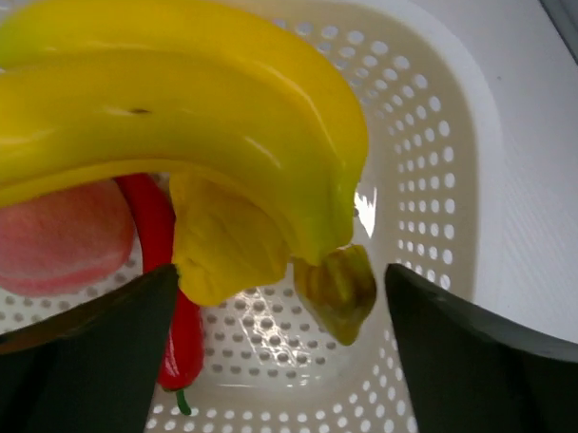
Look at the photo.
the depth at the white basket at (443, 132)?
Maybe 6.6 in.
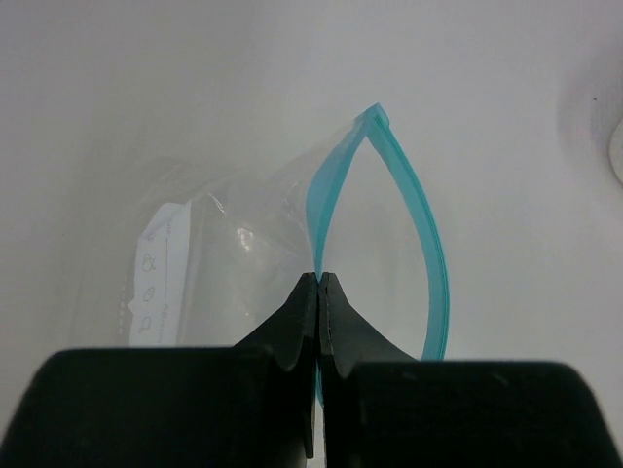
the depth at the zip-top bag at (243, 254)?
Maybe 13.5 in.
